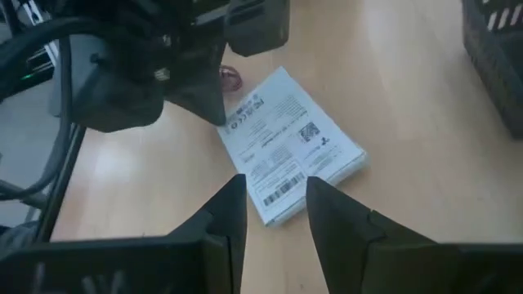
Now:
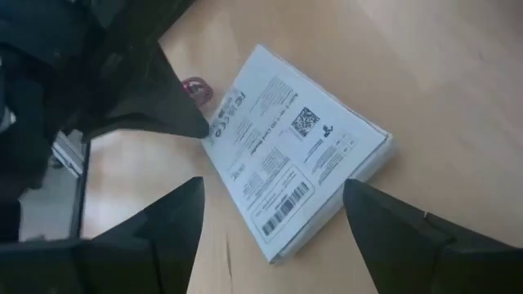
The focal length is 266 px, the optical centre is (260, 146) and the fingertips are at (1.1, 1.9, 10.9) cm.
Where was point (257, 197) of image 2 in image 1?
[263, 178]
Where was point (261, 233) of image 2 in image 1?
[261, 204]
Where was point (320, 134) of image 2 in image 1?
[319, 142]
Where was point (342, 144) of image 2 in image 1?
[333, 152]
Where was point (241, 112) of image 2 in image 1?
[258, 113]
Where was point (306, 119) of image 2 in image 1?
[311, 130]
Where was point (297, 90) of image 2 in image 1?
[307, 108]
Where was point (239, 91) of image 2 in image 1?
[259, 98]
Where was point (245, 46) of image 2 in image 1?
[275, 64]
